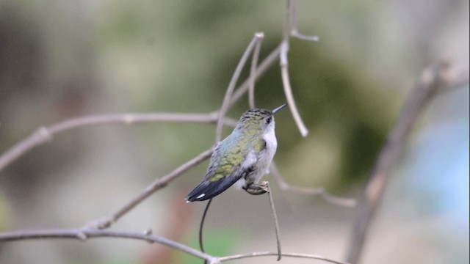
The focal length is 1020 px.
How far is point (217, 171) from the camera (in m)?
0.556
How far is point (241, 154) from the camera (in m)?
0.582
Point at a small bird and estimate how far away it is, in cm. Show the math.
Location: (241, 157)
Edges: (203, 200), (283, 104)
Size in the image = √((283 − 203)² + (200 − 104)²) = 125 px
Physical size ≈ 6.9 cm
Depth = focal length × physical size ÷ size in the image = 1020 × 6.9 ÷ 125 = 56.3 cm
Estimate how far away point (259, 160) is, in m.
0.551
